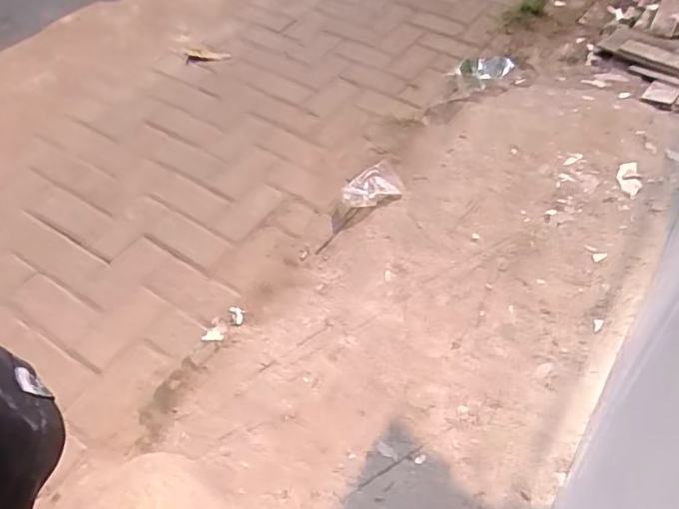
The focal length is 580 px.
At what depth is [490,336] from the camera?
115.2 cm

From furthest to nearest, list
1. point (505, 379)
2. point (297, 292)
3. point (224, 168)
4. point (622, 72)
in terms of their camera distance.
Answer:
point (622, 72) > point (224, 168) > point (297, 292) > point (505, 379)

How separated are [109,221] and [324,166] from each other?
575 millimetres

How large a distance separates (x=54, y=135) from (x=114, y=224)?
440 millimetres

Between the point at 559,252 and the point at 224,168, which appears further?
the point at 224,168

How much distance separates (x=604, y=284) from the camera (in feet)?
4.049

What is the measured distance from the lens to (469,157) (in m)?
1.578

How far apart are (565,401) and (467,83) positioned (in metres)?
1.044

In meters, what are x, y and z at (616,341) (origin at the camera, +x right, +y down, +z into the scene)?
(0.540, 0.170, 1.122)

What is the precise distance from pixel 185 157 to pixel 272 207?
33.1 centimetres

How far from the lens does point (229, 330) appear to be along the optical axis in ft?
4.001

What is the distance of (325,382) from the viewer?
1.096m

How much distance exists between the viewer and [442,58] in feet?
6.518

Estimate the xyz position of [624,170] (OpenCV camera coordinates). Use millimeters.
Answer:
(729, -216, 1472)

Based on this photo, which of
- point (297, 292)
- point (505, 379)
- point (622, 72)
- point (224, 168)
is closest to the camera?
point (505, 379)

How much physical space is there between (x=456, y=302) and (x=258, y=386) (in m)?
0.448

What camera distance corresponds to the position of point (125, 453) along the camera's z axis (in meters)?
1.050

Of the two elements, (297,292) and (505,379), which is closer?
(505,379)

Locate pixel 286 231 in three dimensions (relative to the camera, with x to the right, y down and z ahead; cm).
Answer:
(-13.1, -5.8, 141.3)

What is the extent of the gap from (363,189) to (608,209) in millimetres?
594

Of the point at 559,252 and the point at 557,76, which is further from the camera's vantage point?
the point at 557,76

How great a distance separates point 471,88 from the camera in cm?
173.2

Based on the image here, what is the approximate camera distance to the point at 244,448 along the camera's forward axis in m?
1.024
